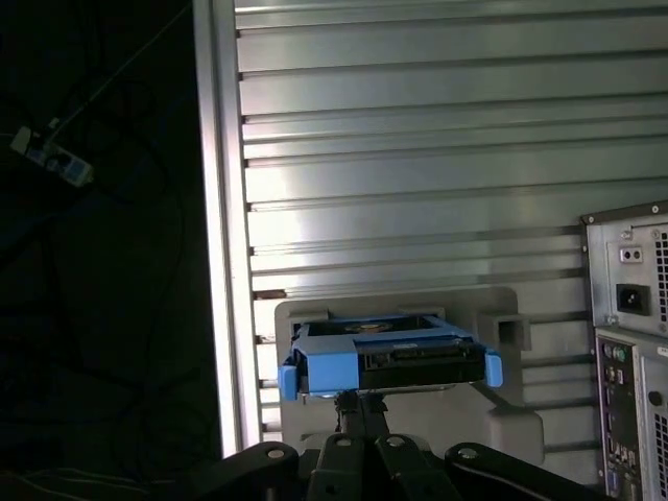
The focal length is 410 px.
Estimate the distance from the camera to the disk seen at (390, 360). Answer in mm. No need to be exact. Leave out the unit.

217

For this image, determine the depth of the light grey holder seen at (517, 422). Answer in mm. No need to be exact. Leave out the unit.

229

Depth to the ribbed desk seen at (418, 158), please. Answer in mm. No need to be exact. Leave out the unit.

376

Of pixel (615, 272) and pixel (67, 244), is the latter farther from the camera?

Yes

